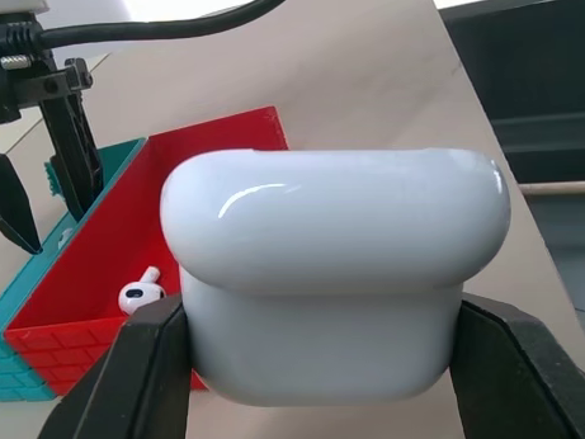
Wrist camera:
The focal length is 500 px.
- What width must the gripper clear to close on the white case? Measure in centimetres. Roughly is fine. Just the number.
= 5
